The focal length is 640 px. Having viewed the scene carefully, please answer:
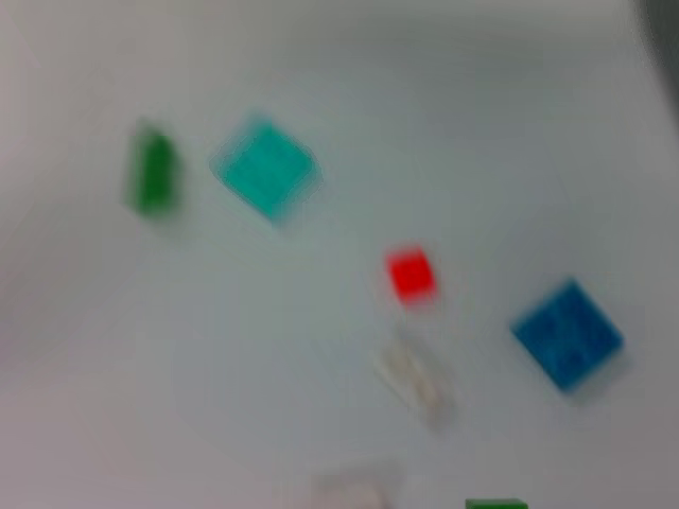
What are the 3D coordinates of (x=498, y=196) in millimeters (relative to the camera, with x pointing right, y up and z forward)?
(72, 29, 306)

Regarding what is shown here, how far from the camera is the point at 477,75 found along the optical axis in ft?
1.069

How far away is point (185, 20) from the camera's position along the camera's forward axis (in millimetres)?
338

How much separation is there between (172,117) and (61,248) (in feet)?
0.272

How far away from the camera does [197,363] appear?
28.5cm

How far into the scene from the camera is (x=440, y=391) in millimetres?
279

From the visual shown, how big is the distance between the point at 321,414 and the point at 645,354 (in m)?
0.144

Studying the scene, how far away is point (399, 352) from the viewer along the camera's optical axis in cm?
28.4

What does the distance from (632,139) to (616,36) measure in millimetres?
57

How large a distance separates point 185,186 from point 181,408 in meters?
0.105

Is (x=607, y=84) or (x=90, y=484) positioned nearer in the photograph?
(x=90, y=484)

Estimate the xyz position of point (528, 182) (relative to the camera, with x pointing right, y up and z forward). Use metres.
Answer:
(0.087, 0.036, 0.309)

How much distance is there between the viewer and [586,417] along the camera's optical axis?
27.6cm

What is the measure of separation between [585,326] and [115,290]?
21.2cm

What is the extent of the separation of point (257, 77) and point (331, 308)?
12.6 centimetres

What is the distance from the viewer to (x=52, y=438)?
0.276 metres

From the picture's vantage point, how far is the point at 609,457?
0.889 feet

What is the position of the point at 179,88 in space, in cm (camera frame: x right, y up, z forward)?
(-8.4, 8.6, 32.7)

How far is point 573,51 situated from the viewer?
32.9cm

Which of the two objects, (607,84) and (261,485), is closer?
(261,485)
